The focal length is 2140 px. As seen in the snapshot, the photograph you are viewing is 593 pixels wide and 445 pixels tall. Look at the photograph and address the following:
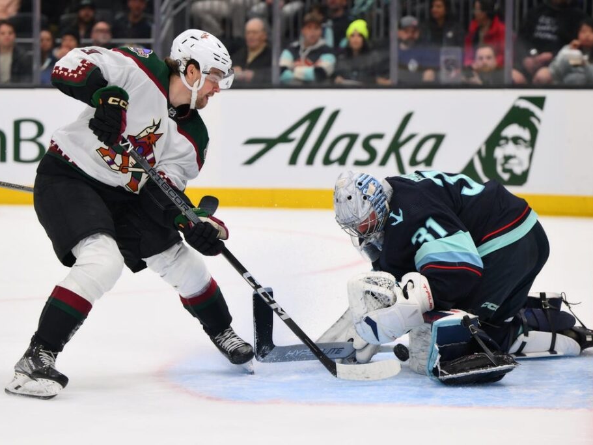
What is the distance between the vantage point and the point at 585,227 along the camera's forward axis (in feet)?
43.2

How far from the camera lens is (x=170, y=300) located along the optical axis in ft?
27.9

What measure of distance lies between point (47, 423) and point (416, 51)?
10.4 metres

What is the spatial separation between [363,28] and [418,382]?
976cm

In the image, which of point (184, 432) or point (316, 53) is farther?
point (316, 53)

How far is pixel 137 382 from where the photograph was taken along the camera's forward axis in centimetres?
584

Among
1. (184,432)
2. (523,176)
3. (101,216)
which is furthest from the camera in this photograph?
(523,176)

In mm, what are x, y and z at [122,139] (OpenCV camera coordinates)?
(-490, -232, 6029)

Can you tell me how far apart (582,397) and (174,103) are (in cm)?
150

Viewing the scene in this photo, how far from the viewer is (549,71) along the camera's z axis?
14673 mm

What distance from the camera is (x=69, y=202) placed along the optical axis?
18.9ft

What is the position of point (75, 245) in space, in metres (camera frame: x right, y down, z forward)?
(-0.58, 0.06, 5.66)

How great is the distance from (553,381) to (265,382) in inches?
30.9

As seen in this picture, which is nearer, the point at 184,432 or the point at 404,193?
the point at 184,432

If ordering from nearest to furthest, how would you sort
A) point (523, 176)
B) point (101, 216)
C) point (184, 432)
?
point (184, 432) → point (101, 216) → point (523, 176)

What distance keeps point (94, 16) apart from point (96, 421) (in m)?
11.6

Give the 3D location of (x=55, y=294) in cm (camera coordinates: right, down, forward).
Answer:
(-61, 18, 546)

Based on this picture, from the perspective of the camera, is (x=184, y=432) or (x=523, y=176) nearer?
(x=184, y=432)

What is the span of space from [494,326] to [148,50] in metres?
1.29

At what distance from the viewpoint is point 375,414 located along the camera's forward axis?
5124 mm

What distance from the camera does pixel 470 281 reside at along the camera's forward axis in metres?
5.54

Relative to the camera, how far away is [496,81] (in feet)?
48.5

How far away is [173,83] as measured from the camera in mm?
6122
